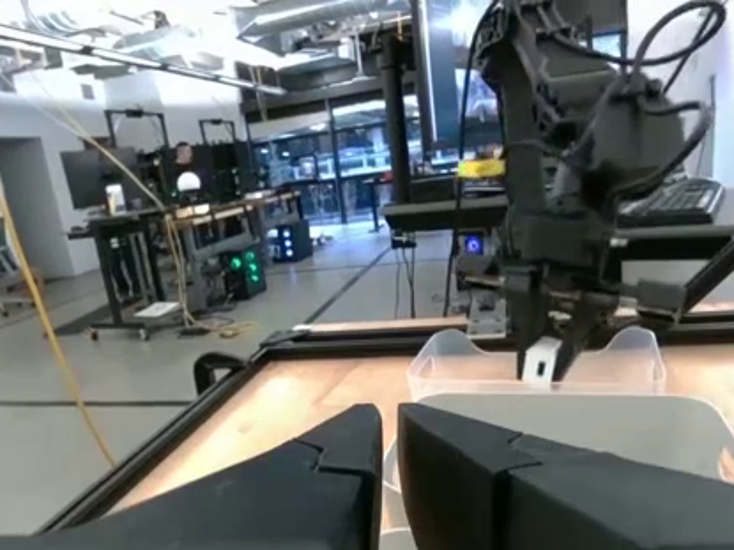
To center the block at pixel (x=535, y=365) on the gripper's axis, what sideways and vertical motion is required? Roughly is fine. 6 in right, 5 in down
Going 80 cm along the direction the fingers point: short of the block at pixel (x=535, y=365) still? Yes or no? no
